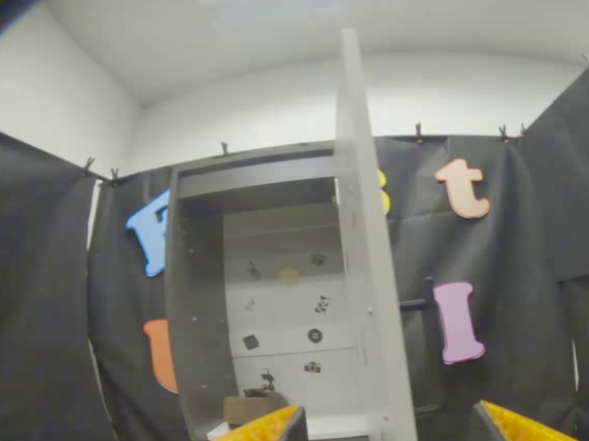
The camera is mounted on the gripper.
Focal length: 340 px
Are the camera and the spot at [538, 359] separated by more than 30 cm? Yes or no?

Yes

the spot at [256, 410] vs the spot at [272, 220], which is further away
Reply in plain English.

The spot at [272, 220] sits farther back.

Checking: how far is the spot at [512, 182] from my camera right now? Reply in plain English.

Roughly 107.1 cm.

